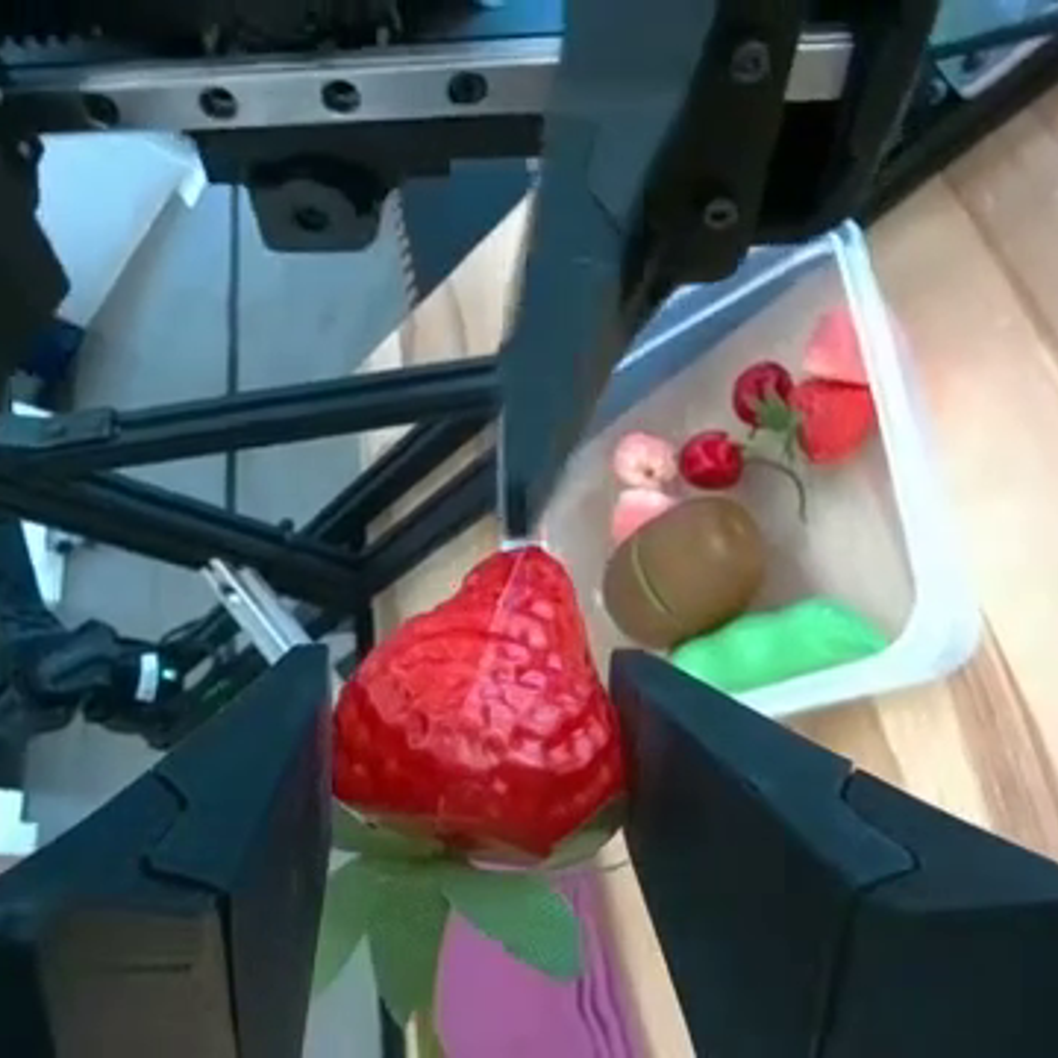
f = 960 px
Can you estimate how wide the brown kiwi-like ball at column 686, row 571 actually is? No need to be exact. For the brown kiwi-like ball at column 686, row 571, the width is 0.07 m.
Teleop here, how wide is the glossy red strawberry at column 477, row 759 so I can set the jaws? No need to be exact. The real-world width of the glossy red strawberry at column 477, row 759 is close to 0.03 m.
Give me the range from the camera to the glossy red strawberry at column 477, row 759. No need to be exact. The glossy red strawberry at column 477, row 759 is at a depth of 0.09 m.
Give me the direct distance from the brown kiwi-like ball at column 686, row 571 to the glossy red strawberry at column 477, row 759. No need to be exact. Straight-line distance, the brown kiwi-like ball at column 686, row 571 to the glossy red strawberry at column 477, row 759: 0.28 m.
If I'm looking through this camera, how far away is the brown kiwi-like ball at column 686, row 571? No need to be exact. The scene depth at the brown kiwi-like ball at column 686, row 571 is 0.35 m.
